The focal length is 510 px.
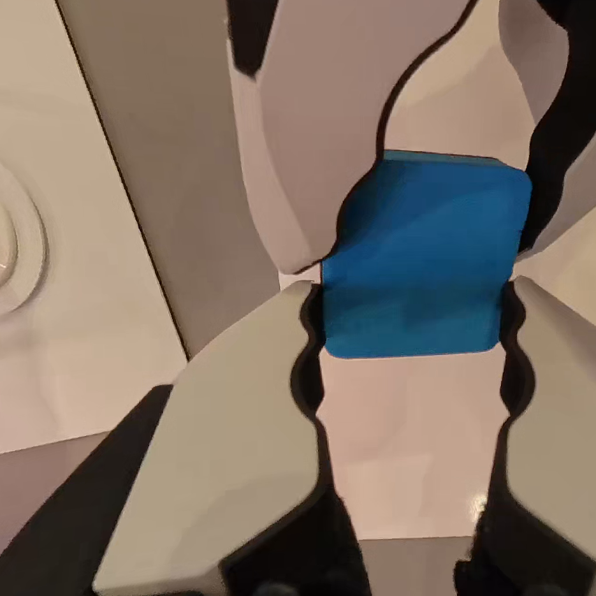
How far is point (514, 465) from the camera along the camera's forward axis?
0.225 feet

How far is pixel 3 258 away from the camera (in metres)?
0.281

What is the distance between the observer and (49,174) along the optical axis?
10.84 inches

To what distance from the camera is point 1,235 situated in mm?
279

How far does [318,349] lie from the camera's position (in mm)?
114

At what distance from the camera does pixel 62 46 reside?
0.261 m

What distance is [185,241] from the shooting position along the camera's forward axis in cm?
27.0

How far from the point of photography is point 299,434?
8.1 cm

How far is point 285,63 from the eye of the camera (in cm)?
7.9
